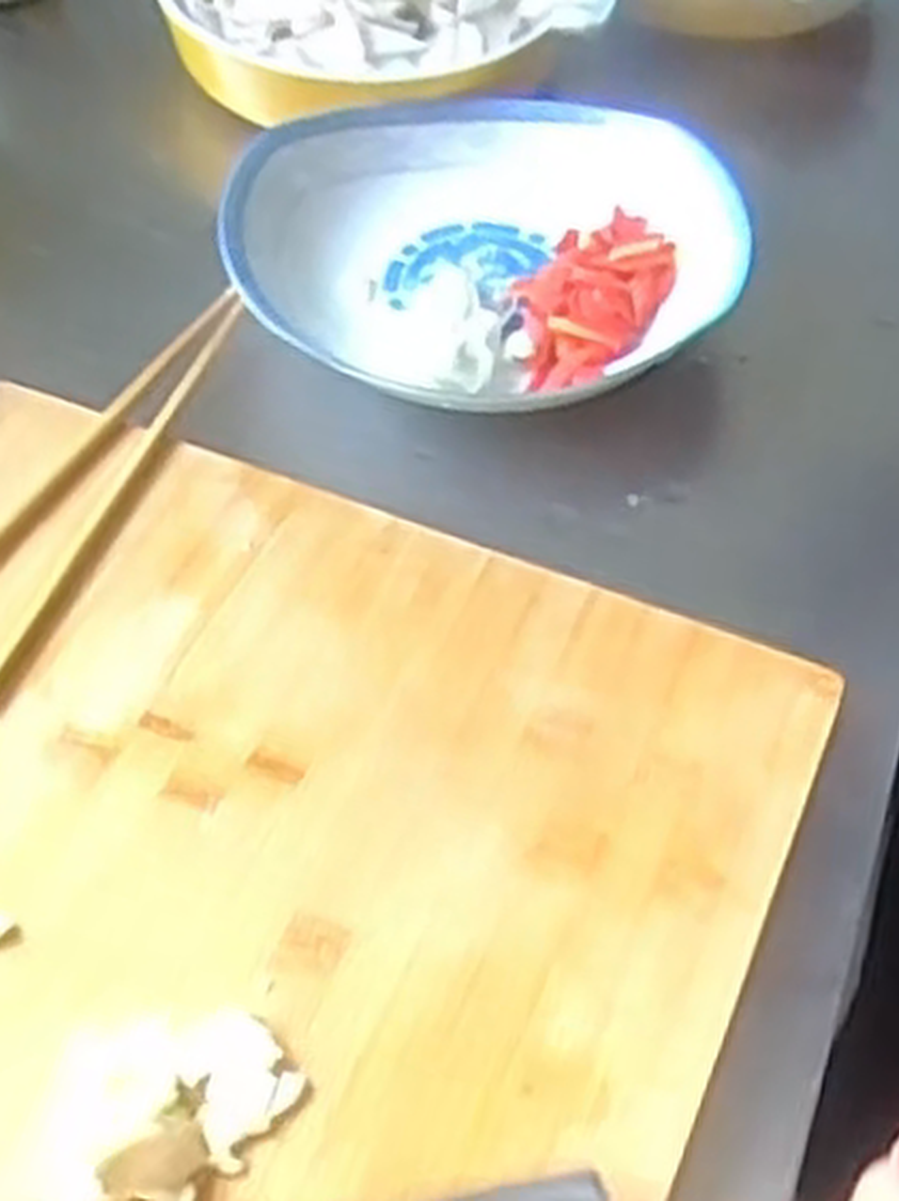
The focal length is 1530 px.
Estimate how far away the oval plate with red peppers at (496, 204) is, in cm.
68.0
